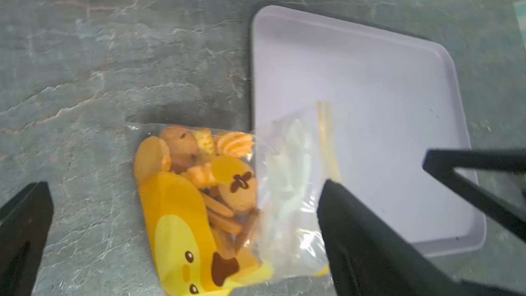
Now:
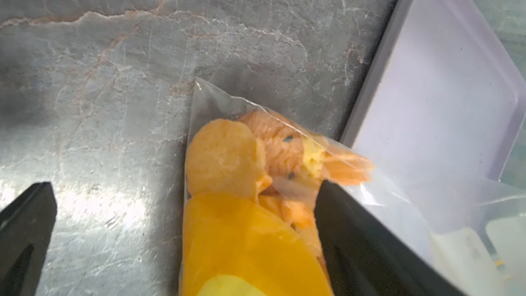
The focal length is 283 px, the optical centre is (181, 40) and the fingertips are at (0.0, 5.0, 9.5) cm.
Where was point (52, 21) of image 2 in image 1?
[45, 119]
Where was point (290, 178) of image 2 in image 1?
[193, 158]
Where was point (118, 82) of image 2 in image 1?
[84, 138]
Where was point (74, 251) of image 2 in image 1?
[85, 242]
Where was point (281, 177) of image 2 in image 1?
[188, 159]
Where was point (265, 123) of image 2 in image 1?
[170, 132]
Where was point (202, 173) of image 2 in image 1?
[143, 173]
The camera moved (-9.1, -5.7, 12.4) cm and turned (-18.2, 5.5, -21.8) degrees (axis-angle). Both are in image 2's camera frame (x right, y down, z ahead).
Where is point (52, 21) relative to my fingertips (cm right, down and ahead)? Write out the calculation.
In image 1: (45, 119)
Lens distortion: small, but non-square pixels can throw off triangulation
Depth by eye: about 10.8 cm
Right of the camera = (x - centre x) * depth / focal length = (52 - 181) * 10.8 / 283 = -4.9 cm
Down from the camera = (y - centre y) * depth / focal length = (21 - 40) * 10.8 / 283 = -0.7 cm
From the fingertips = (right, down, depth) - fingertips = (-4.9, -0.7, 10.8) - (0.0, 5.0, 9.5) = (-4.9, -5.7, 1.3) cm
If I closed now, would that point be between the fingertips? no
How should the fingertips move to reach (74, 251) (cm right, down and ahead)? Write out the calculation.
In image 1: (85, 242)
Lens distortion: small
Without the rotation = (85, 242) rotated by (18.2, -5.5, 21.8) degrees = (22, 88)
Parallax in y = 88 - 251 = -163 px
Pixels from centre = 88 - 40 = 48 px
Depth = (focal length * move down - pixels from centre * move ahead) / parallax = (283 * (-5.7) - 48 * 12.4) / (-163) = (-1613.1 - 595.2) / (-163) = -2208.3 / (-163) = 13.5 cm
Right of the camera: about -5.1 cm
Down from the camera: about 9.4 cm
From the fingertips = (right, down, depth) - fingertips = (-5.1, 9.4, 13.5) - (0.0, 5.0, 9.5) = (-5.1, 4.4, 4.0) cm
If I closed now, would that point be between the fingertips? no
